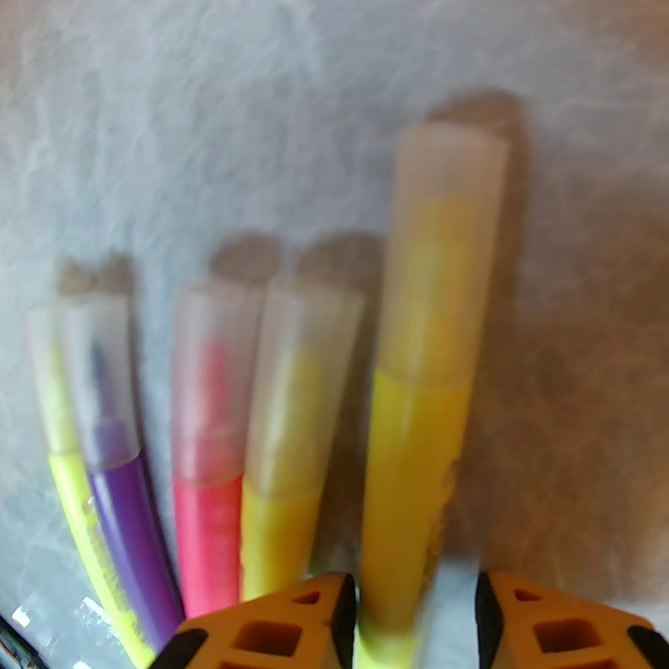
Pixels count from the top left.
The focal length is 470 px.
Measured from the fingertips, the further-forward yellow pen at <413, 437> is 4 cm away.
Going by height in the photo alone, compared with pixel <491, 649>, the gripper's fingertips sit higher.
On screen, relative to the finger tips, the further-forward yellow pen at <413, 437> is higher.
